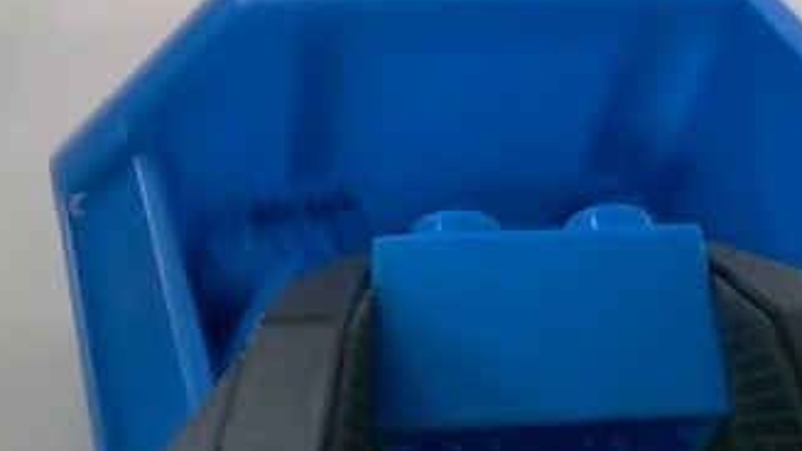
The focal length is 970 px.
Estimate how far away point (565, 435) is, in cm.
8.4
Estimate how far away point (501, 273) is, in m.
0.088
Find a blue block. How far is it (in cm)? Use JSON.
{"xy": [530, 346], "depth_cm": 8.5}
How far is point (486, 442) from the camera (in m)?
0.084
